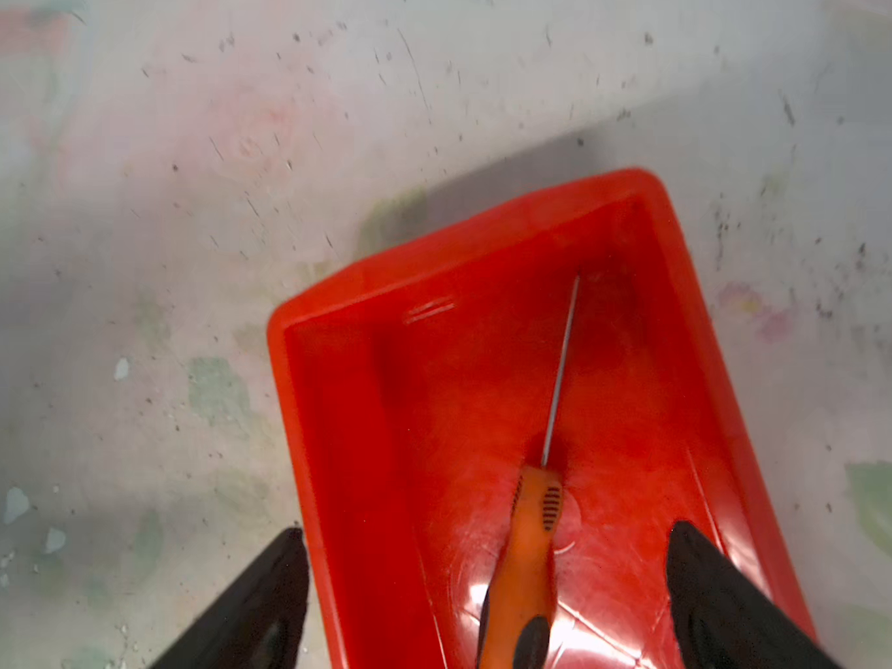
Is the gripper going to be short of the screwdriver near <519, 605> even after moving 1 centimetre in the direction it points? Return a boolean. true
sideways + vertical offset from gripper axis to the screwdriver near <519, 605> right: 16 millimetres, then down: 79 millimetres
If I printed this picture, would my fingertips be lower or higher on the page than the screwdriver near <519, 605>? higher
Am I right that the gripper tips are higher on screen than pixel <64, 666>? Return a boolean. true
